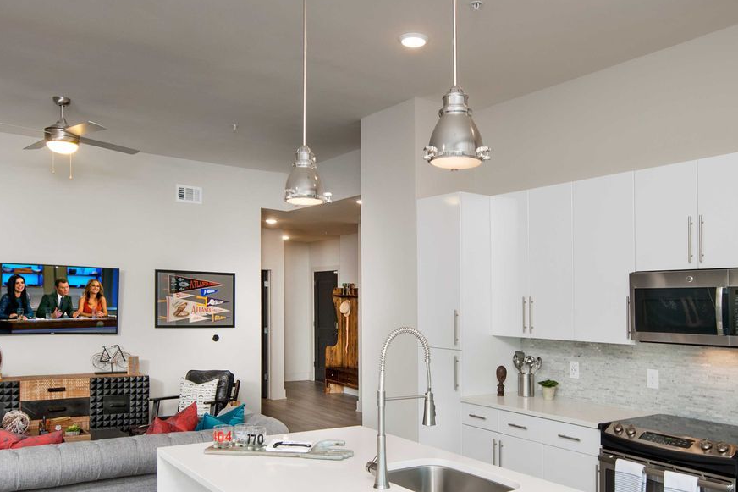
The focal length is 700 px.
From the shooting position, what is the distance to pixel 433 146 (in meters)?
2.22

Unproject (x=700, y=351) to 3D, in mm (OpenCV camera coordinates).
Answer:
(1920, 619, 3948)

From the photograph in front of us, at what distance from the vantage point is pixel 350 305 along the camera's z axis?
11339 mm

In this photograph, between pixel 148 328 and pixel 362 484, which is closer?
pixel 362 484

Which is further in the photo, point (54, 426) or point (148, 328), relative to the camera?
point (148, 328)

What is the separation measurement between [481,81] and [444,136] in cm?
286

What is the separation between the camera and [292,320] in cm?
1228

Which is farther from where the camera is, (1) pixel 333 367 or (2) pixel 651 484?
(1) pixel 333 367

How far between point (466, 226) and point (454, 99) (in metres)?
2.70

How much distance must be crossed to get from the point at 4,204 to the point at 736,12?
639cm

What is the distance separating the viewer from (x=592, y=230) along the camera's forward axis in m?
4.19

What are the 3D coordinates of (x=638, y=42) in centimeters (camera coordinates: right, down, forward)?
(160, -120, 414)

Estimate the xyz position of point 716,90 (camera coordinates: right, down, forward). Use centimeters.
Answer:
(199, -88, 396)

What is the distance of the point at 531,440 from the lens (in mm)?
4194

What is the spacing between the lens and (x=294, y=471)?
260cm

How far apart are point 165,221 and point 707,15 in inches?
230

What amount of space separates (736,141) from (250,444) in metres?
3.06

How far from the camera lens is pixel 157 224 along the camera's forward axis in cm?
776

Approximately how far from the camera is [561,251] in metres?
4.41

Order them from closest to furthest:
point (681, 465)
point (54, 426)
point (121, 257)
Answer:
point (681, 465) → point (54, 426) → point (121, 257)

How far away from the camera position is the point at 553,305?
4.46 meters

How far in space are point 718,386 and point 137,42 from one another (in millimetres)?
3987

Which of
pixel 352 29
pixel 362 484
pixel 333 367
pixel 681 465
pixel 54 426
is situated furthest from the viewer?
pixel 333 367
